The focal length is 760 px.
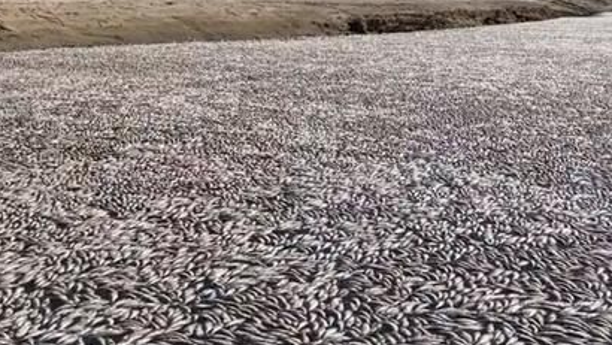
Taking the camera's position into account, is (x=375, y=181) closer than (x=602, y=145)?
Yes

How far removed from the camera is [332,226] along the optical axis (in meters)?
2.64

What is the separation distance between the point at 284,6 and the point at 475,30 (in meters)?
4.16

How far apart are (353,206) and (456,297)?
3.04ft

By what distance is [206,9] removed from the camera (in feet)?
45.7

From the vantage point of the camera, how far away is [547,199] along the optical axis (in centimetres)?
293

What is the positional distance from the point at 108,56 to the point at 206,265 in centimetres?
730

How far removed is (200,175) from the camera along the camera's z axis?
338cm

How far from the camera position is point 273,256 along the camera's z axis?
7.74ft

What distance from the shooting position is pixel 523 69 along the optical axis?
8045 mm

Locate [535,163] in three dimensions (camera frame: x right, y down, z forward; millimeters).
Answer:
(1097, -43, 3556)

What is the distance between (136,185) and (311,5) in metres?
13.9

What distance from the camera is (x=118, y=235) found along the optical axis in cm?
258

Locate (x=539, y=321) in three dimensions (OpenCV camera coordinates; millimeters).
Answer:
(579, 370, 1841)

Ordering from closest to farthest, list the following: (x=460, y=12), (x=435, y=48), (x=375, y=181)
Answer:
(x=375, y=181), (x=435, y=48), (x=460, y=12)

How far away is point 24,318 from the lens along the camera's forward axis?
75.6 inches

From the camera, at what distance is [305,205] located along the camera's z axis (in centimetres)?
290

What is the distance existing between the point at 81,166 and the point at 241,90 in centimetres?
279

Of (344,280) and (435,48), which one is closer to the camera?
(344,280)

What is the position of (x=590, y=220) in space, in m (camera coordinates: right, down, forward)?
(1.02, 0.17, 2.65)

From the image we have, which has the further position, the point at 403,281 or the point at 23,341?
the point at 403,281

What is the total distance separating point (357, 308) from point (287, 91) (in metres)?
4.34

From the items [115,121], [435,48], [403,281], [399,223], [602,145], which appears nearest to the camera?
[403,281]
